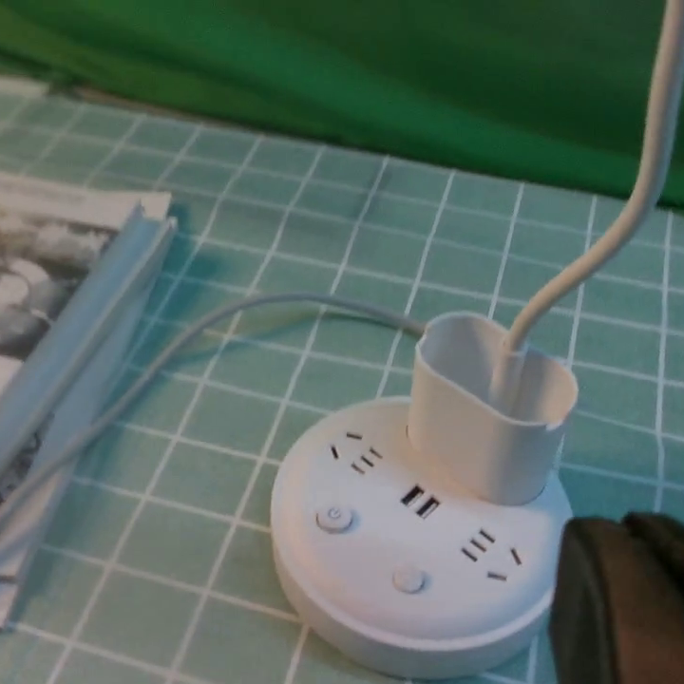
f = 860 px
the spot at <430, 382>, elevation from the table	78 mm
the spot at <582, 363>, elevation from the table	0 mm
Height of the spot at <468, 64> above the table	68 mm
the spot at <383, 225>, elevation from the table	0 mm
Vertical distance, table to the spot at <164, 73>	29 mm
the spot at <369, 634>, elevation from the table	24 mm
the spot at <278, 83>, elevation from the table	41 mm
